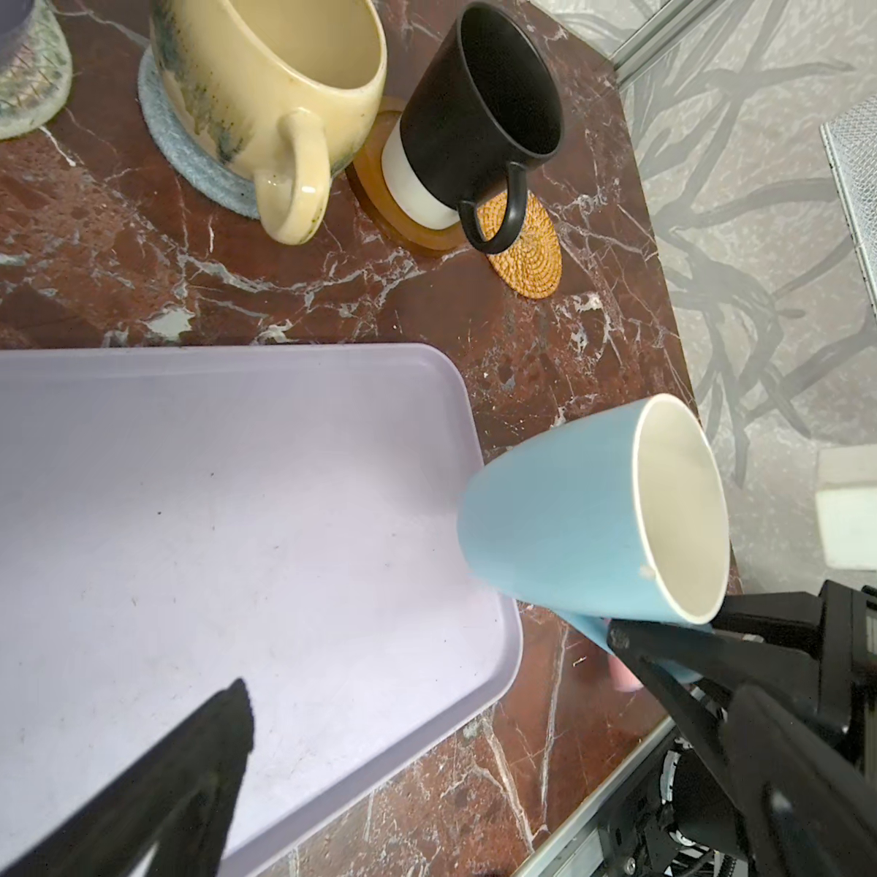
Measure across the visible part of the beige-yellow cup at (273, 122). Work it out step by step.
True size ≈ 8.7 cm
Edge pixels: (183, 122), (372, 122)
Size in the image = 372 - 183 = 189 px
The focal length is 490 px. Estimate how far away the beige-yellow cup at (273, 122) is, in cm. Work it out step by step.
Distance = focal length · true size / size in the image = 490 · 8.7 / 189 = 22.6 cm
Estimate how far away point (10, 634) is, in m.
0.186
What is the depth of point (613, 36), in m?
0.671
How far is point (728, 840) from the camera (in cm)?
36.8
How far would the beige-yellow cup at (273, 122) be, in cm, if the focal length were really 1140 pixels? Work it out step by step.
Distance = focal length · true size / size in the image = 1140 · 8.7 / 189 = 52.5 cm
